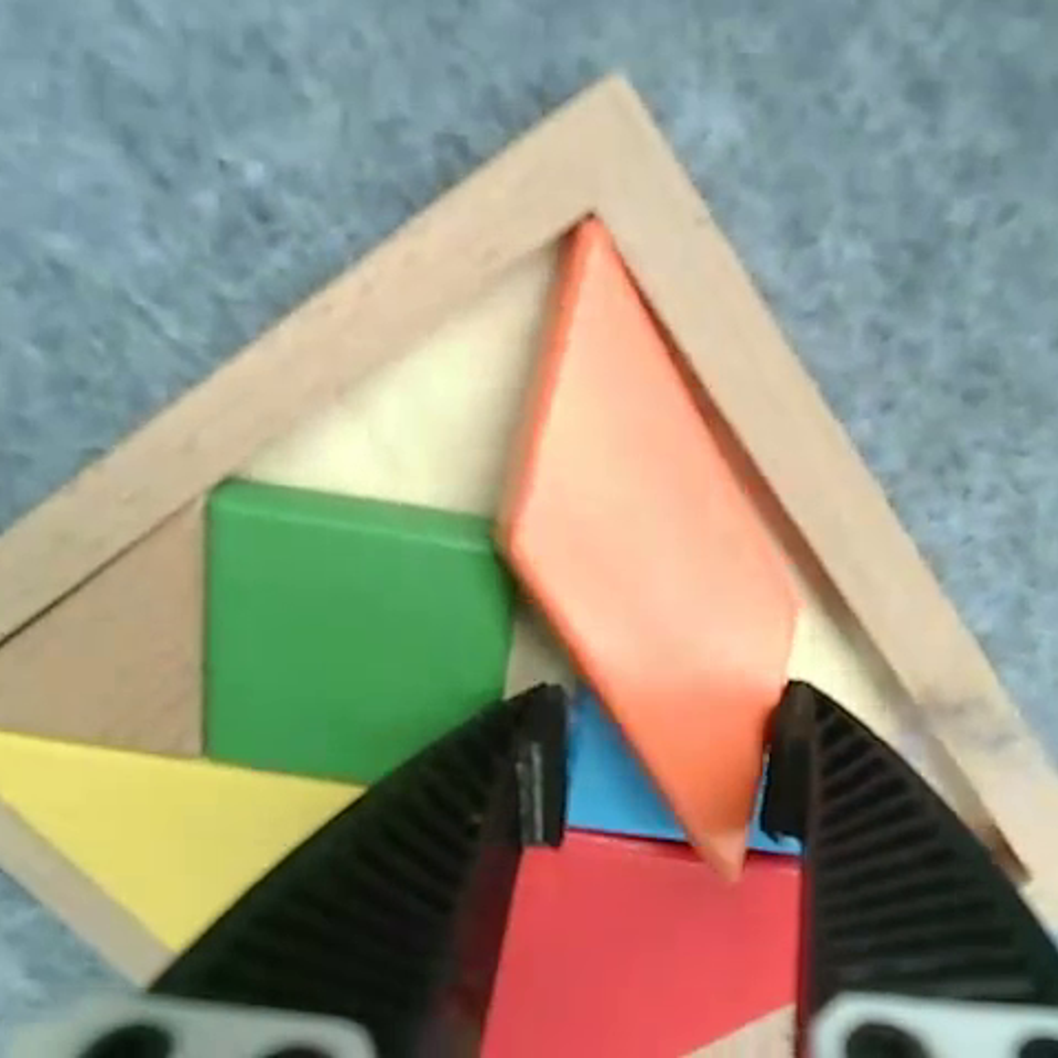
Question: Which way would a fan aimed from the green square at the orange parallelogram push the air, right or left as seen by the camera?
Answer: right

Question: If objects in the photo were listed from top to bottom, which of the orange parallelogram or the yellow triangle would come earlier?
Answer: the orange parallelogram

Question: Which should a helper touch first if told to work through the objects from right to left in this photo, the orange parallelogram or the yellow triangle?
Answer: the orange parallelogram

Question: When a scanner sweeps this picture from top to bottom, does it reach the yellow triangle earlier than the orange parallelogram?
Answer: no

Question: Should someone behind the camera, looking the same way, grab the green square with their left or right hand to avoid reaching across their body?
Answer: left

